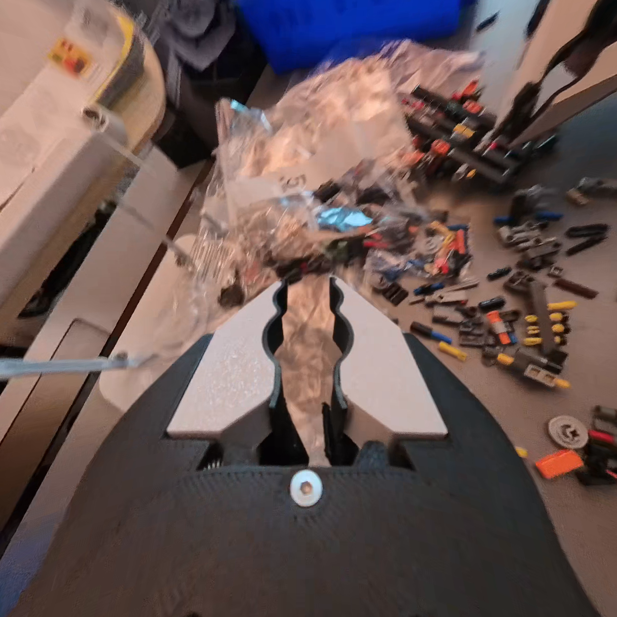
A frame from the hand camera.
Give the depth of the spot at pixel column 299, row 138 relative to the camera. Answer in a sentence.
Measured from the camera, the spot at pixel column 299, row 138 is 28.4 cm away.
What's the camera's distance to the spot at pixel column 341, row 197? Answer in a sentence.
Measured from the camera, the spot at pixel column 341, row 197 is 25.4 cm away.
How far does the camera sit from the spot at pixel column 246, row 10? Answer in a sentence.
Looking through the camera, the spot at pixel column 246, row 10 is about 34.9 cm away.
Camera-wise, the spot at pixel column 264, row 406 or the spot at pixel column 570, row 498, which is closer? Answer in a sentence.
Of the spot at pixel column 570, row 498 and the spot at pixel column 264, row 406, the one nearer the lens is the spot at pixel column 264, row 406.
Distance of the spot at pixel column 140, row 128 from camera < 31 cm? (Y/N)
Y
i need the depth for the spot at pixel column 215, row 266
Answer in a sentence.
Looking through the camera, the spot at pixel column 215, row 266 is about 29.1 cm away.
